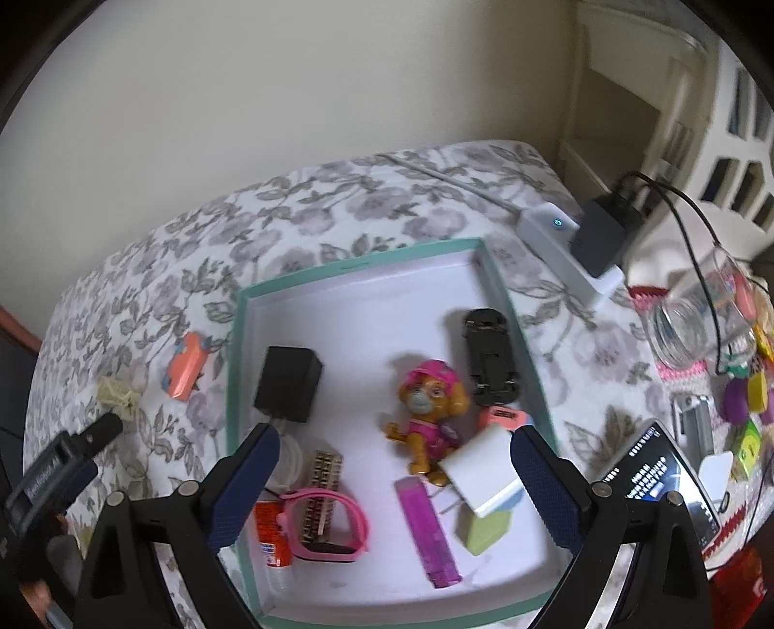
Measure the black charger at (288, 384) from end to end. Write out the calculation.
True size: about 5.5 cm
Endpoints: (279, 419), (298, 347)
Size in pixels = sqrt((298 - 279)^2 + (419 - 347)^2) = 74 px
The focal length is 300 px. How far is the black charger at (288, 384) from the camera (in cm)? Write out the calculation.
Distance from the camera = focal length * true size / size in pixels = 300 * 5.5 / 74 = 22.3 cm
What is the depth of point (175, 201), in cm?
39.7
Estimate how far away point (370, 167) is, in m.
0.367
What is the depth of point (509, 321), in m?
0.222
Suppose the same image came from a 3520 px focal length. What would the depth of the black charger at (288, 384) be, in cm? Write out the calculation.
Distance from the camera = focal length * true size / size in pixels = 3520 * 5.5 / 74 = 261.6 cm
